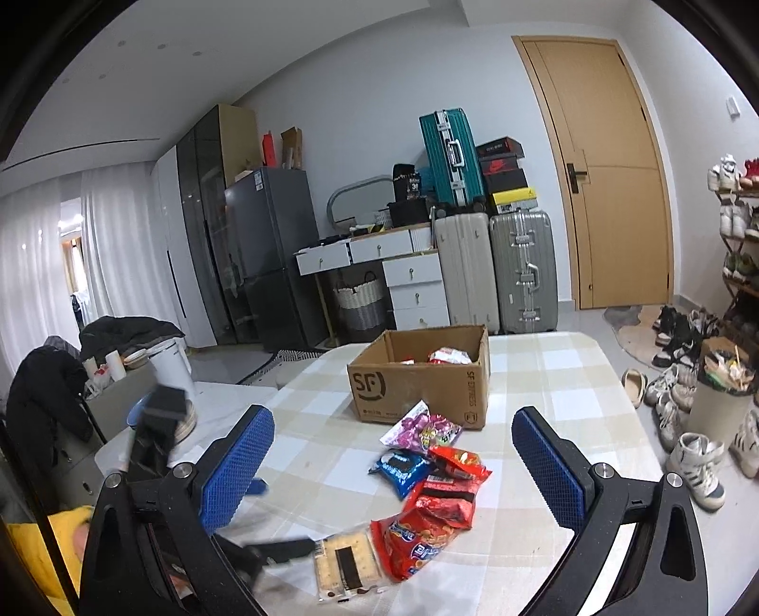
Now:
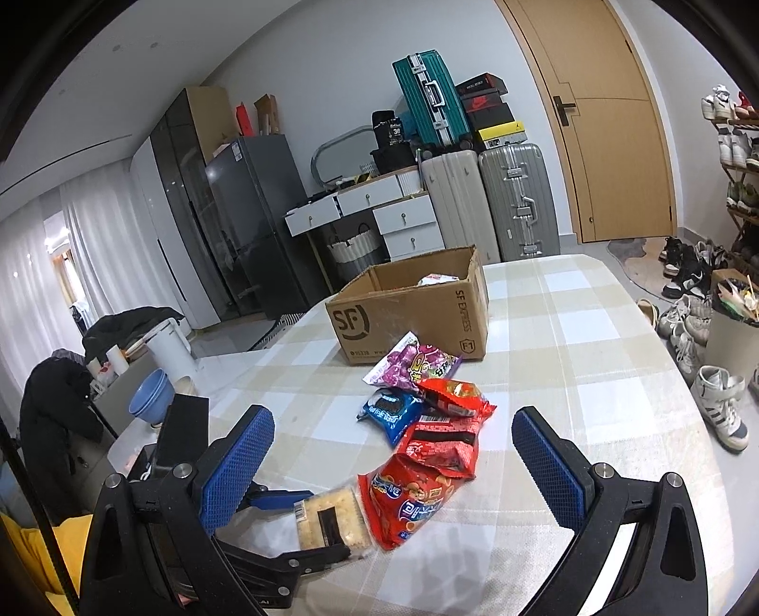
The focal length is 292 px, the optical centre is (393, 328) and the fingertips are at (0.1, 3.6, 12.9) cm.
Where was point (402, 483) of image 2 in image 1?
[417, 530]
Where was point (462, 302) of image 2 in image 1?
[472, 381]
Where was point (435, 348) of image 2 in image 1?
[443, 417]
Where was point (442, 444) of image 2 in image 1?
[447, 500]
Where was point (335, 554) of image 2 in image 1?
[350, 584]
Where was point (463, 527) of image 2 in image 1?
[459, 566]
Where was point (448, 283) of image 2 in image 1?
[462, 364]
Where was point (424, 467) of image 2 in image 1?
[435, 518]
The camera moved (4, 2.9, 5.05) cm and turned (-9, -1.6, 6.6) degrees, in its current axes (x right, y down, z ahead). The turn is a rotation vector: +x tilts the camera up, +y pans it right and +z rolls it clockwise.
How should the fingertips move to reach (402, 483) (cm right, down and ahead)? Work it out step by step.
Same point in image 1: (417, 530)
Lens distortion: too large to triangulate
Depth by eye ≈ 19.2 cm
Right of the camera ≈ 0.7 cm
Down from the camera ≈ 11.4 cm
From the fingertips = (right, down, depth) - fingertips = (0.7, 11.4, 19.2) - (0.1, 3.6, 12.9) = (0.6, 7.8, 6.3) cm
Between the fingers? no
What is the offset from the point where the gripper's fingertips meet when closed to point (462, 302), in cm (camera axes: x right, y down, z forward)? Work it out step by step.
Same point in image 1: (472, 381)
Lens distortion: too large to triangulate
Depth by eye ≈ 33.2 cm
Right of the camera ≈ 8.1 cm
Down from the camera ≈ -3.1 cm
From the fingertips = (right, down, depth) - fingertips = (8.1, -3.1, 33.2) - (0.1, 3.6, 12.9) = (8.0, -6.7, 20.3) cm
Between the fingers? no
